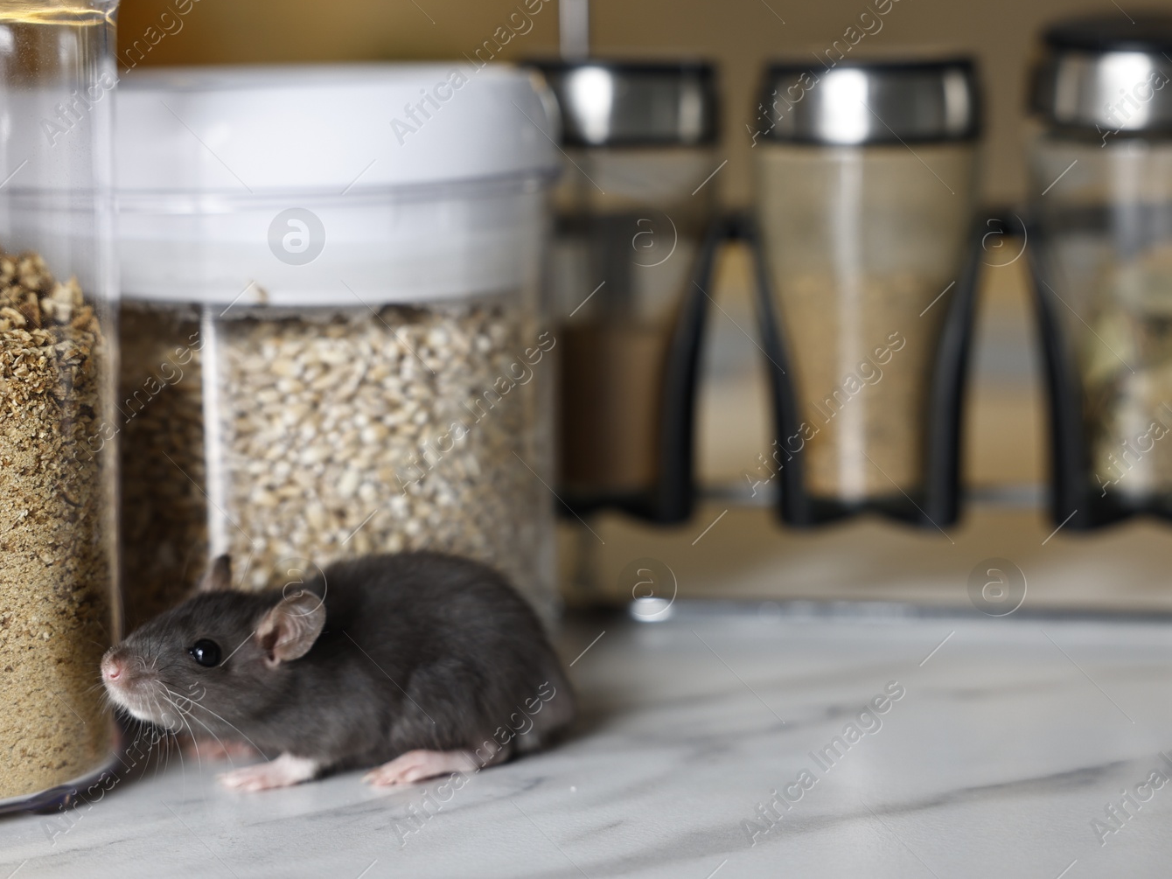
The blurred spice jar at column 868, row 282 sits fifty-one centimetres from the camera.
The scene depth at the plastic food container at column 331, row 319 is forty-five centimetres.
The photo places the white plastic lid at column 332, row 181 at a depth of forty-four centimetres.
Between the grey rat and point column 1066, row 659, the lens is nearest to the grey rat.
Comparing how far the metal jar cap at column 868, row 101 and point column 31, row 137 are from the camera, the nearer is point column 31, row 137.
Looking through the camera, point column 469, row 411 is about forty-seven centimetres away.
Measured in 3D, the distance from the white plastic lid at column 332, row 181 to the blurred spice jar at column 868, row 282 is fourteen centimetres.
